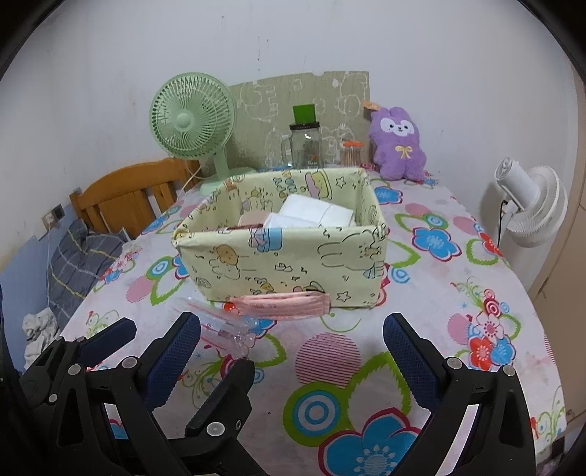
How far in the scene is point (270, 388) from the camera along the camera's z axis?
0.546 feet

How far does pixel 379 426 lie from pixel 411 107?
0.702m

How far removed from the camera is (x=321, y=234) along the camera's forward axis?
16.7cm

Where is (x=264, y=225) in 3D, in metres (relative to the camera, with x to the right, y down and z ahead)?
(-0.027, -0.026, 0.226)

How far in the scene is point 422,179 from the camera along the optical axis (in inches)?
18.34

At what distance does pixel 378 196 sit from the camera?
41.9 centimetres

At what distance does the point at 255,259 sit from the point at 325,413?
14.2 cm

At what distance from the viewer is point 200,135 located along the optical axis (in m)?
0.415

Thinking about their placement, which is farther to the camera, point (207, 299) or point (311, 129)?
point (311, 129)

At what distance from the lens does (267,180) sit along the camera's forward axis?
0.300m

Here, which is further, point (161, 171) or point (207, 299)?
point (161, 171)

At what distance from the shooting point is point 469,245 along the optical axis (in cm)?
26.8

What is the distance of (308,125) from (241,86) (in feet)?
0.905

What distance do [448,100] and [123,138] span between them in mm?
1143

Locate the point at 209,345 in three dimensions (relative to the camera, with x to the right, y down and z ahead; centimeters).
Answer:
(-8.4, 9.7, 20.6)

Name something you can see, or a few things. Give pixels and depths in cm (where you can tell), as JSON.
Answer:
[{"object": "purple plush rabbit", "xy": [397, 145], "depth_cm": 45.0}, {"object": "pink pleated face mask", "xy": [282, 306], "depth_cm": 20.0}, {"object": "white fan", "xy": [531, 209]}, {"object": "pale-yellow fabric basket", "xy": [286, 264], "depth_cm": 19.0}]

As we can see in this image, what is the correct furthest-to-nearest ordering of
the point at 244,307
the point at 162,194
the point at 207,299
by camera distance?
the point at 162,194 > the point at 207,299 > the point at 244,307

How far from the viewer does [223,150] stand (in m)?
0.534
